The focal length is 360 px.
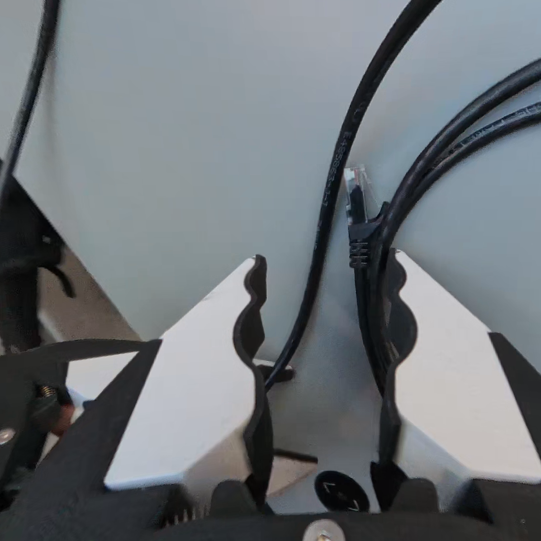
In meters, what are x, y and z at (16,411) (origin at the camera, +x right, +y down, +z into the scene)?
(-0.095, 0.055, 0.155)

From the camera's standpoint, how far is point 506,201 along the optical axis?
119 mm

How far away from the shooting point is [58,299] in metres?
1.92

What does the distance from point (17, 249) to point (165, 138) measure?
77.4cm

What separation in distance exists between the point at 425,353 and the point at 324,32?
0.13 meters

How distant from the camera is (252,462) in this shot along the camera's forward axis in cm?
7.4

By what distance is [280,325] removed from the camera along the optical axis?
0.19 metres

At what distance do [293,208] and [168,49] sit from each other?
95 mm

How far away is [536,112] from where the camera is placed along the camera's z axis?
10.6cm

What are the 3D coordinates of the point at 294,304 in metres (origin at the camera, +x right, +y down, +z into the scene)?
(0.014, 0.018, 0.185)

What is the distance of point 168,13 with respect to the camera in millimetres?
180

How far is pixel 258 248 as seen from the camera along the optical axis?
0.619ft

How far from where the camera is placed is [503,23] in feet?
0.35

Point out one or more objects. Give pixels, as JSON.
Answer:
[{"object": "black cable", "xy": [376, 323]}]

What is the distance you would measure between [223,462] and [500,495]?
1.90 inches
